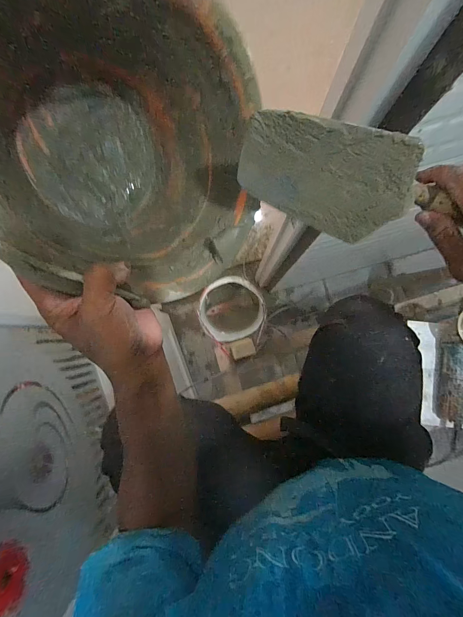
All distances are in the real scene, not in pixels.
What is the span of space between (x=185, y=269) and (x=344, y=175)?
0.172 metres

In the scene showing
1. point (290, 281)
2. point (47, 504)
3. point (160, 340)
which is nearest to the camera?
point (160, 340)

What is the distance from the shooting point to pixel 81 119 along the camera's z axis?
0.309 metres

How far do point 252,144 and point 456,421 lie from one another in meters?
0.749

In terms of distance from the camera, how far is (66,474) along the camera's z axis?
1.425 feet

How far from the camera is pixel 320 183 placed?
233 mm

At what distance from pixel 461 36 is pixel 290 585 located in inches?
22.51

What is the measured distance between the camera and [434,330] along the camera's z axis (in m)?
0.669

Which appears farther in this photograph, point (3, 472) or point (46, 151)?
point (3, 472)

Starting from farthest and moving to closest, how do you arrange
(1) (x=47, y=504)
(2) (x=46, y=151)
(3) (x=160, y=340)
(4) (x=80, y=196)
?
1. (1) (x=47, y=504)
2. (4) (x=80, y=196)
3. (2) (x=46, y=151)
4. (3) (x=160, y=340)

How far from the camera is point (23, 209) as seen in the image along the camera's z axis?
0.635 ft

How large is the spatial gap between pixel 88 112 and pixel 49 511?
51.4cm

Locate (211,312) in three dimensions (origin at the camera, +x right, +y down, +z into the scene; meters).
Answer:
(-0.059, 0.011, 0.850)

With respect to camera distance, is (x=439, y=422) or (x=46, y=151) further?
(x=439, y=422)

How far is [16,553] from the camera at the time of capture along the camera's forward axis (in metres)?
0.327

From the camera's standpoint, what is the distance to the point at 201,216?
0.335 metres

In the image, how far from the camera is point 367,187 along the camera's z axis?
22.3cm

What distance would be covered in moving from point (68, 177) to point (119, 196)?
0.057m

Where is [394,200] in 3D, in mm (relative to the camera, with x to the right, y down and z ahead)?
(129, -86, 221)

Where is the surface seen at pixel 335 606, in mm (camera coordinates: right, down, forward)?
(106, 306, 286)

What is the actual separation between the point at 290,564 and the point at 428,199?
39.9 centimetres

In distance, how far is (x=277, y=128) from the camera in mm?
213

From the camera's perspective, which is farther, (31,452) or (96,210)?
(31,452)
